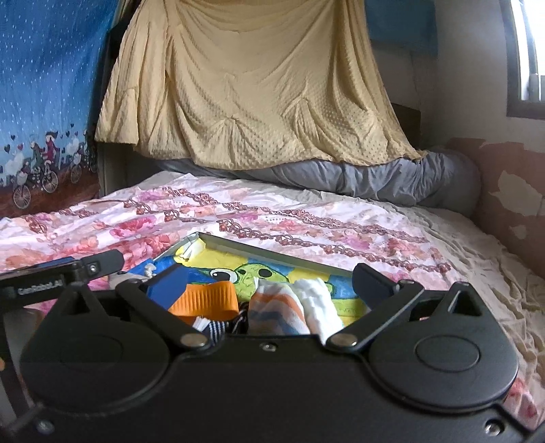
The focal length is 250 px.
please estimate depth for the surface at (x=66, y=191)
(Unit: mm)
925 mm

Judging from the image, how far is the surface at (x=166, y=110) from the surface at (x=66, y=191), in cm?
65.3 cm

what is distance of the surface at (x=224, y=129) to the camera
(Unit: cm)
102.3 cm

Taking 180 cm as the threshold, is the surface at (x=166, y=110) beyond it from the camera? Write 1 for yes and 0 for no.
0

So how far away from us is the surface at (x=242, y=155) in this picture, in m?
0.974 m

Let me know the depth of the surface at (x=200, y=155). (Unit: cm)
97.8 cm

